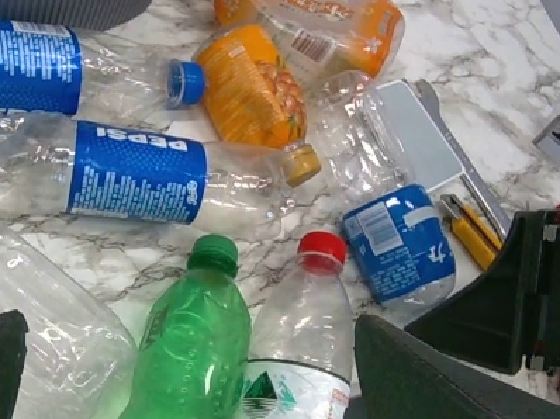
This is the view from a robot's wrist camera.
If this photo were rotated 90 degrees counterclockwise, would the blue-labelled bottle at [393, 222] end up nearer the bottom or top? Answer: top
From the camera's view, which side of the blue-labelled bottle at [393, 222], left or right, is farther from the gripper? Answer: right
